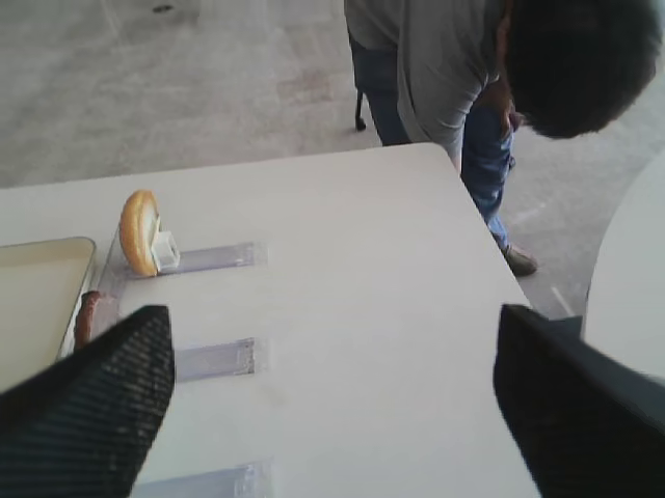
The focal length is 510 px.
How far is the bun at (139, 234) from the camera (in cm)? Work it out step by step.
Real size ≈ 9.2 cm
Endpoints: (139, 190), (139, 274)
Size in pixels = 274 − 190 = 84 px
Depth = focal length × real size ÷ size in pixels = 510 × 9.2 ÷ 84 = 55.9 cm
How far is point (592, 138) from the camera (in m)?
2.304
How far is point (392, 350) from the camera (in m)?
0.498
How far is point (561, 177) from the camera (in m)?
2.084
